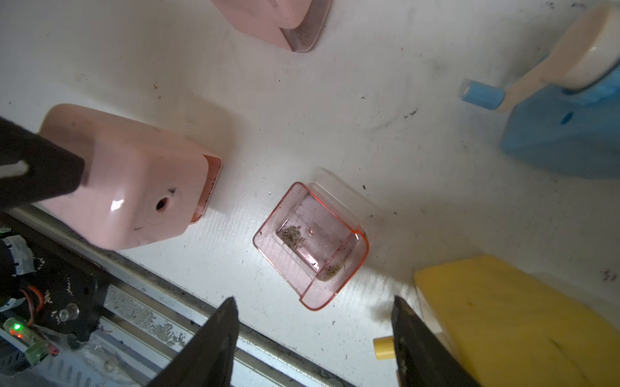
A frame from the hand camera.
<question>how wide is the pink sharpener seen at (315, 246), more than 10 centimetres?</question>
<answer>no</answer>
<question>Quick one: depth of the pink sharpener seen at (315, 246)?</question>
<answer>about 16.2 centimetres</answer>
